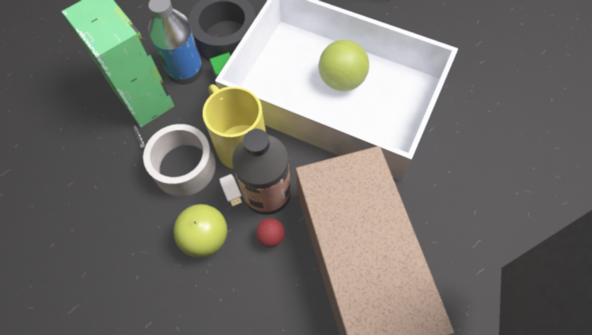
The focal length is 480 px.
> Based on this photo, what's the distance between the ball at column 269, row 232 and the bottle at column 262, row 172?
10.1 centimeters
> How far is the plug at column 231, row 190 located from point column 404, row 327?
30.7 centimeters
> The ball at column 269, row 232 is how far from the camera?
63.8 centimeters
